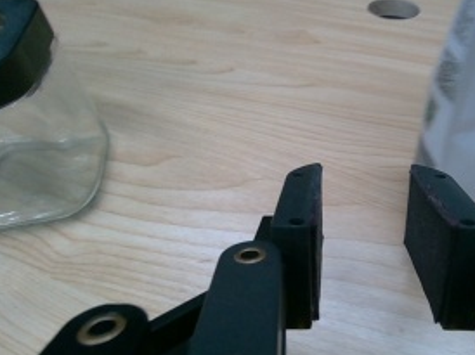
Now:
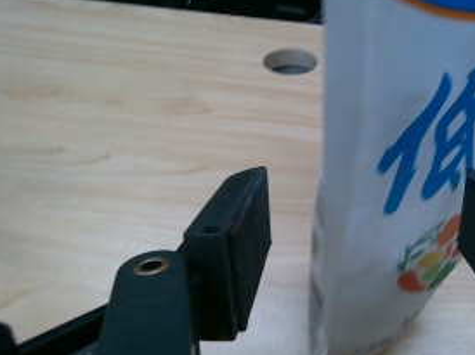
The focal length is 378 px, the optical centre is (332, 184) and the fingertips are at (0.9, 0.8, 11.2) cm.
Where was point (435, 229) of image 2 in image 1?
out of view
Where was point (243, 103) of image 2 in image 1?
[349, 38]
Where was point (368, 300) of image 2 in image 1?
out of view
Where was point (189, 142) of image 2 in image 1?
[301, 65]
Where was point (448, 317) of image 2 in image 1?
out of view
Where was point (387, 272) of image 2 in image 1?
out of view
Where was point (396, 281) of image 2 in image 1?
out of view
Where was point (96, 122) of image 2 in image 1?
[222, 44]
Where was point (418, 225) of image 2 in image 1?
out of view
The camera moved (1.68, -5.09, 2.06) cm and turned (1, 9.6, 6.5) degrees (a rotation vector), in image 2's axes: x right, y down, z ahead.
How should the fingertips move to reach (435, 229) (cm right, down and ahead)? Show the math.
Same point in image 1: out of view, so can't triangulate
Depth by eye ≈ 10.4 cm
Right of the camera = (x − centre x) × depth / focal length = (435 − 332) × 10.4 / 378 = 2.8 cm
Down from the camera = (y − centre y) × depth / focal length = (229 − 184) × 10.4 / 378 = 1.2 cm
From the fingertips = (right, down, depth) − fingertips = (2.8, 1.2, 10.4) − (0.9, 0.8, 11.2) = (1.9, 0.4, -0.8) cm
Would the fingertips close on that exact spot? yes
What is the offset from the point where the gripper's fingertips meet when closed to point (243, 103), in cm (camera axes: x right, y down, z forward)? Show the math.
Same point in image 1: (349, 38)
Lens distortion: small
Corrected for the turn = (349, 38) rotated by (-1, -9.6, -6.5) degrees = (269, 47)
Shift in y = 47 − 103 = -56 px
Pixels from centre = 47 − 184 = -137 px
Depth = (focal length × move down − pixels from centre × move ahead) / shift = (378 × (-5.09) − (-137) × 2.06) / (-56) = (-1924.02 − (-282.22)) / (-56) = -1641.8 / (-56) = 29.3 cm
Right of the camera ≈ -7.0 cm
Down from the camera ≈ -6.4 cm
From the fingertips = (right, down, depth) − fingertips = (-7.0, -6.4, 29.3) − (0.9, 0.8, 11.2) = (-7.9, -7.2, 18.1) cm
Would the fingertips close on that exact spot? no
